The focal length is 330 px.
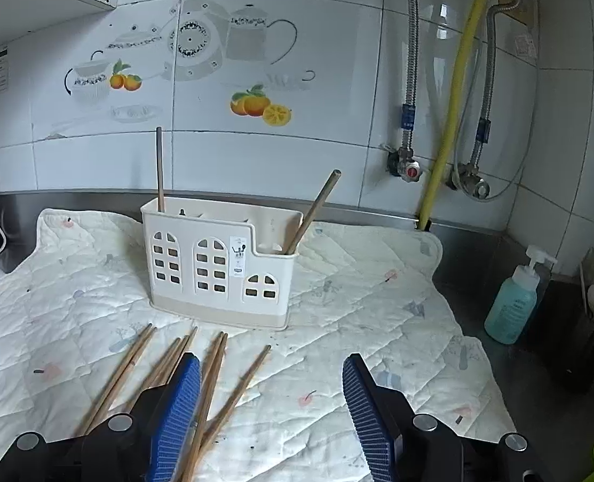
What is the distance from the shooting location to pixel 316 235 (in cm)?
55.3

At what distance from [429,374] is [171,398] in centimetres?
36.0

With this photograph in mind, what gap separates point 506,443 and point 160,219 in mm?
382

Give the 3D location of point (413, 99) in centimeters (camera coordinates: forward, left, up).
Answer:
(46.2, -18.5, 22.5)

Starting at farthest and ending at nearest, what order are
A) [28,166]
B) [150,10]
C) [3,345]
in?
[28,166] > [150,10] > [3,345]

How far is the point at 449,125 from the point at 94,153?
629 mm

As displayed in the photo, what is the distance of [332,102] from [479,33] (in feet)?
1.057

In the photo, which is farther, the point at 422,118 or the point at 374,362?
the point at 422,118

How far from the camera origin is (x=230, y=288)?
390mm

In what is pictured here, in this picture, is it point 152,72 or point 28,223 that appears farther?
point 28,223

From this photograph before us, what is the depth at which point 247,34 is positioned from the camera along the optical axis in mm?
454

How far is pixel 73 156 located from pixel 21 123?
172 mm

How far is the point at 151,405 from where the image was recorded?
7.7 centimetres

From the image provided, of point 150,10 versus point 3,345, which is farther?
point 150,10

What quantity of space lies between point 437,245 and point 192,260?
42.2 centimetres

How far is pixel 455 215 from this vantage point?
22.65 inches

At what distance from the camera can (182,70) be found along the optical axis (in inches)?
18.63

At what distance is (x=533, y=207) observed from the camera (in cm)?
50.3

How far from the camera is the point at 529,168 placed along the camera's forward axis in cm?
51.5

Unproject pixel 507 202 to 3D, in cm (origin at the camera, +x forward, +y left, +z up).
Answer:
(56.5, -42.6, 8.9)

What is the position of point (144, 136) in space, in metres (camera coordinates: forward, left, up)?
(0.515, 0.262, 0.192)

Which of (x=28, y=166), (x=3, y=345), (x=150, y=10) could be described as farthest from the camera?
(x=28, y=166)

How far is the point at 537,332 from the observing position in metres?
0.430
